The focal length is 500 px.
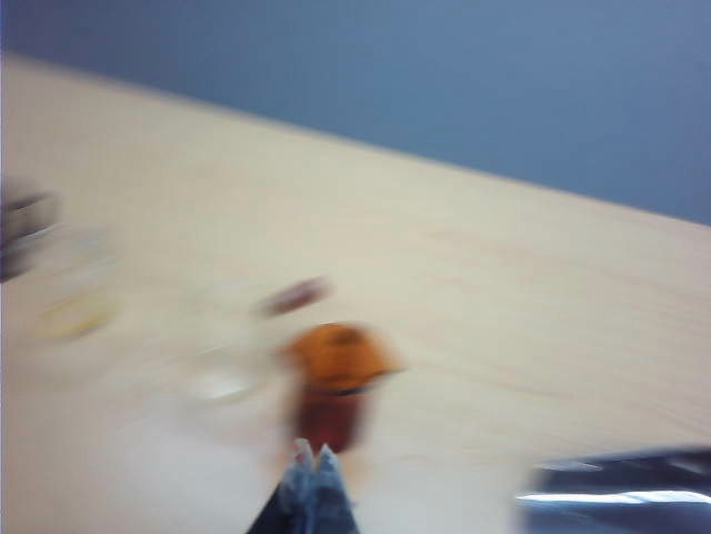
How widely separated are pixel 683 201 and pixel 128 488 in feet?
2.23

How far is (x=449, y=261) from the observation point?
0.51 meters

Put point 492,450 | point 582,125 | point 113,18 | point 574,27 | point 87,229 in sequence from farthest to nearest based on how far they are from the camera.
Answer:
1. point 113,18
2. point 582,125
3. point 574,27
4. point 87,229
5. point 492,450

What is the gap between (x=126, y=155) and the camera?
609 millimetres

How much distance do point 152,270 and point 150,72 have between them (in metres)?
0.47

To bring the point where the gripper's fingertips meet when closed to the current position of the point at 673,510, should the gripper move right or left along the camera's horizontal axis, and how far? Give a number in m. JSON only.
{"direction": "right", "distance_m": 0.186}

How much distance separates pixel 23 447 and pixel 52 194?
0.31 m

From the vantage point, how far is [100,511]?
27.0 cm

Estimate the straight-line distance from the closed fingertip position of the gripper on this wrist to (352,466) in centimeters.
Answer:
22.9

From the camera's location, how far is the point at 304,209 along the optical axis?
21.90 inches

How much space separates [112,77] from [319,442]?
2.416ft

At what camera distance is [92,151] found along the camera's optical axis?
604 mm

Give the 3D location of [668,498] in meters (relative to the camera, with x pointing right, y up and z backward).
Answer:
(0.176, -0.134, -0.290)

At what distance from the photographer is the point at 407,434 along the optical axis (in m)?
0.33

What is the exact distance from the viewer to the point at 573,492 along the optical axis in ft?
0.95

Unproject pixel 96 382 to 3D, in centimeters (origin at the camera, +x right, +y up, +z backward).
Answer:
(-17.6, -7.7, -33.7)

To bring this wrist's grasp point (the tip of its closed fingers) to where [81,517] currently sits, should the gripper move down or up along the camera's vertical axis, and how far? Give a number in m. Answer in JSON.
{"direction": "down", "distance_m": 0.095}

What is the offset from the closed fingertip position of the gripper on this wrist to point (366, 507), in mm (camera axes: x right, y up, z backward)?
(11, -100, -193)

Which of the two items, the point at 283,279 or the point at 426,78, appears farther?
the point at 426,78

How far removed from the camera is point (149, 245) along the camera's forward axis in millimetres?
468

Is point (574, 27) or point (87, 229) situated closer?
point (87, 229)

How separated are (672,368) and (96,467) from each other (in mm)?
426

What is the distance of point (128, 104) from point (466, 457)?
26.88 inches

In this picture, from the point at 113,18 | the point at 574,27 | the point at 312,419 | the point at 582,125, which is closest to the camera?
the point at 312,419

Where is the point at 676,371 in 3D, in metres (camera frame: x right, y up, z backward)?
(0.256, -0.086, -0.413)

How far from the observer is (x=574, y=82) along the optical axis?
610mm

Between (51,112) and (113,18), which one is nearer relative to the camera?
(51,112)
